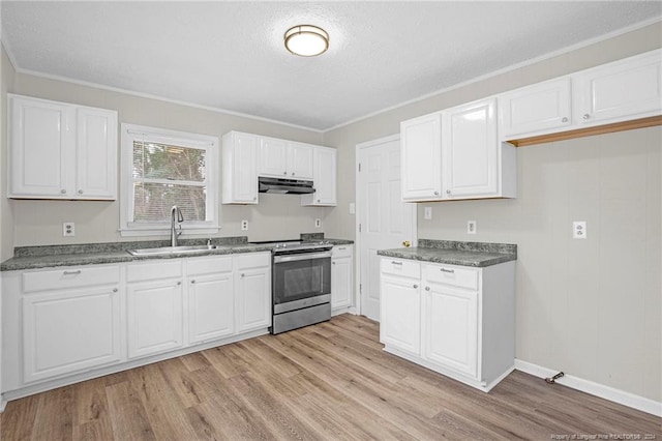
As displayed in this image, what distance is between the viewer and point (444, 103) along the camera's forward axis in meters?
3.39

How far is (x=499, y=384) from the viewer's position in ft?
8.37

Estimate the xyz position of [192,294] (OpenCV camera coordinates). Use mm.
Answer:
(-1262, 676, 3109)

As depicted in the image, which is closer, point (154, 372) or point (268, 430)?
point (268, 430)

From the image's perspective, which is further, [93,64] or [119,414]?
[93,64]

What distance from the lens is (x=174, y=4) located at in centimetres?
202

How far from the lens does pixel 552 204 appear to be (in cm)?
263

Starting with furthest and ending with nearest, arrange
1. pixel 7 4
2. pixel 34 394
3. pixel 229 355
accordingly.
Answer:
pixel 229 355, pixel 34 394, pixel 7 4

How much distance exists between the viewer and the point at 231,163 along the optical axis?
12.3 feet

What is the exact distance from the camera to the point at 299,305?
3.82m

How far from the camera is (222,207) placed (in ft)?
13.0

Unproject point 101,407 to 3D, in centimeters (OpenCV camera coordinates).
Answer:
(-153, 125, 227)

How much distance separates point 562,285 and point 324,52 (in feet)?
8.25

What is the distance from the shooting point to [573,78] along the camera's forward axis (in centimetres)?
228

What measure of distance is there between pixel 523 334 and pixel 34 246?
4.15m

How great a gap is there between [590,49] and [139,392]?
4.09 m

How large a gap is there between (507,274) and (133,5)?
319 centimetres

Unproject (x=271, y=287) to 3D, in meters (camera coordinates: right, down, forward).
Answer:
(-0.64, 0.71, 3.64)

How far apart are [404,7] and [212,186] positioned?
2718mm

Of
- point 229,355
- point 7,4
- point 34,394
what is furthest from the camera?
point 229,355

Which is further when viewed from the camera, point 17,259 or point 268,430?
point 17,259

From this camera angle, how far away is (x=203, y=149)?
12.6ft

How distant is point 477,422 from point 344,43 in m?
2.68
